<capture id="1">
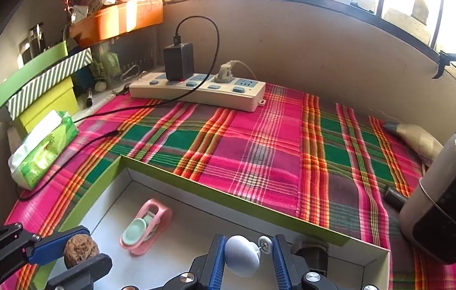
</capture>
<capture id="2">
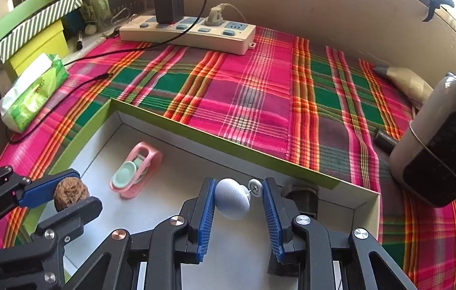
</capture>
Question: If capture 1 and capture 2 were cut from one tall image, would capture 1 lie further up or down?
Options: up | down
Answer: up

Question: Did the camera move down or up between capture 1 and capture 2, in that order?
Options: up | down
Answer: down

